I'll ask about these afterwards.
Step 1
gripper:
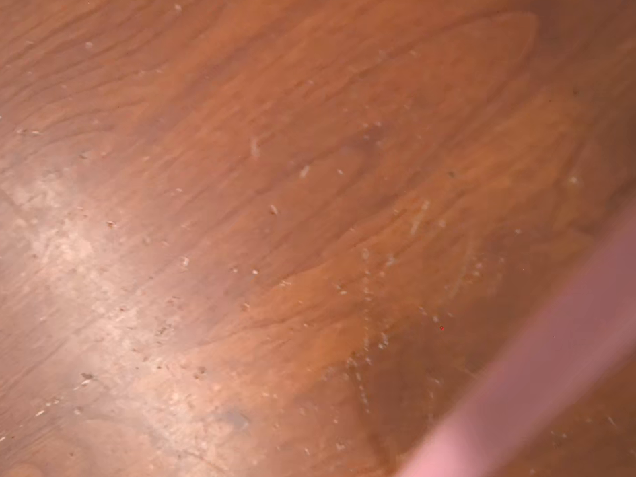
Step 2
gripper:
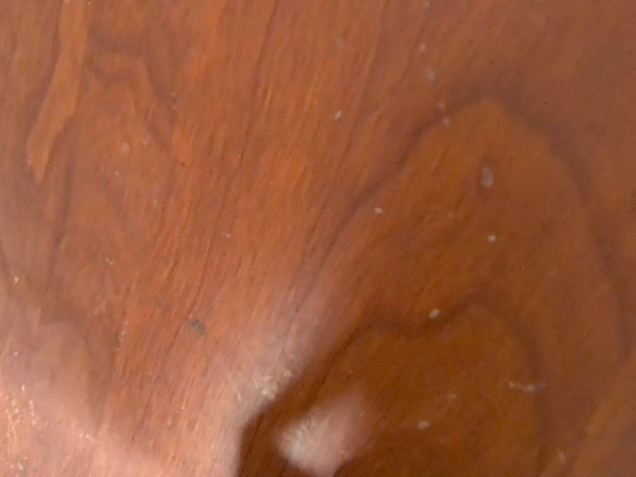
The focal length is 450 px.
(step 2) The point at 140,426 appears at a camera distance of 10.5 cm.
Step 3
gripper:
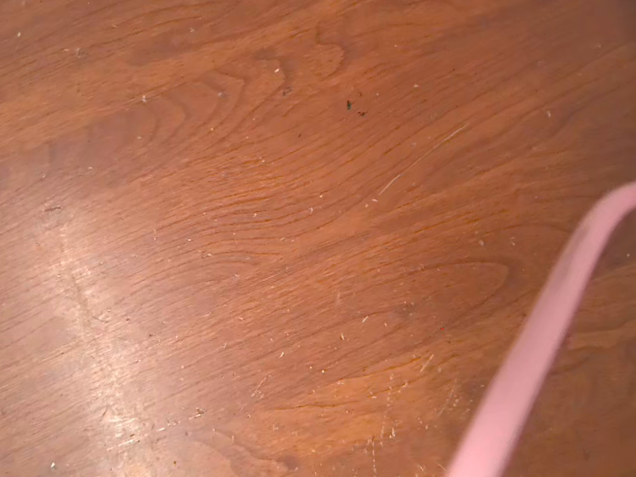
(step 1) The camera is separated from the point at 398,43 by 14.1 cm.
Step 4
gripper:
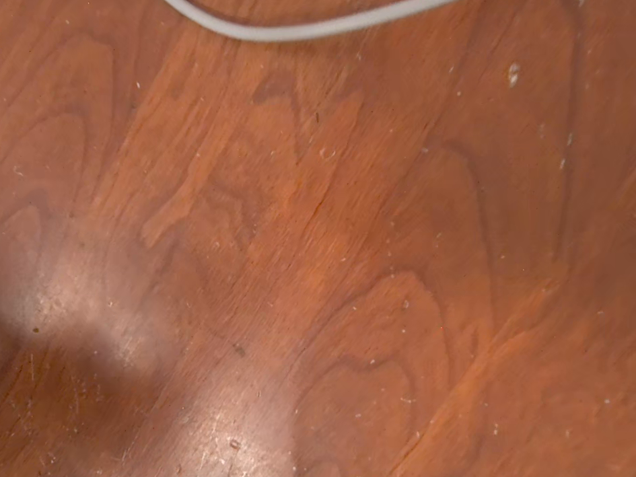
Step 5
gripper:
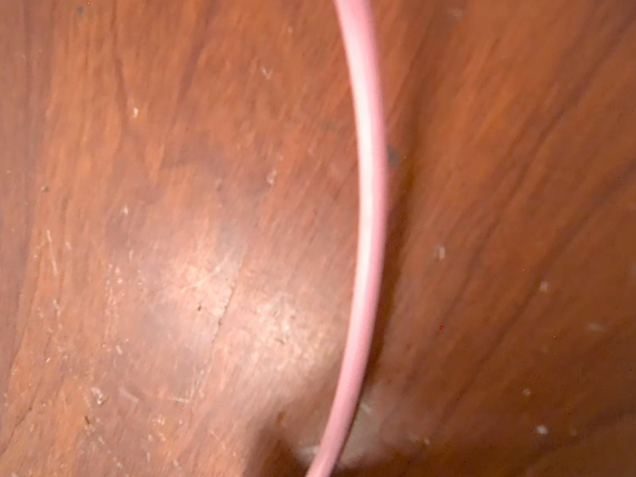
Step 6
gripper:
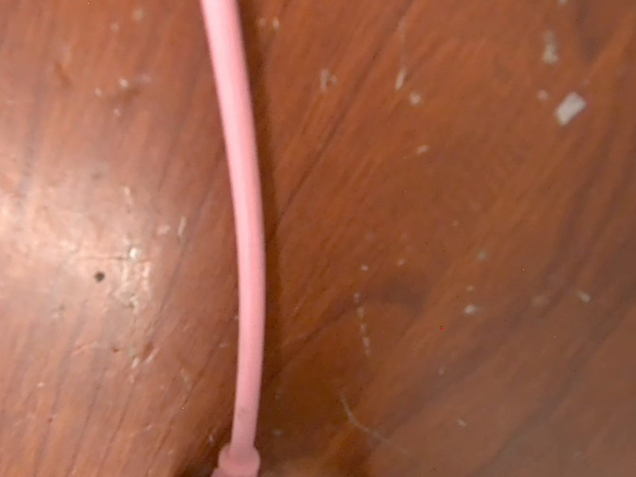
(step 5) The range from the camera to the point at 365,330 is 8.2 cm.
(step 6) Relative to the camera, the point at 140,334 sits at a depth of 7.6 cm.
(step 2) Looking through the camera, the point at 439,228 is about 8.0 cm away.
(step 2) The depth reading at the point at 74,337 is 10.6 cm.
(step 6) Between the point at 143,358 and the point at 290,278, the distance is 3.0 cm.
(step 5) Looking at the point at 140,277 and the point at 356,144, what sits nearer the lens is the point at 356,144.
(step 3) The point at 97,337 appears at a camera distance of 23.0 cm.
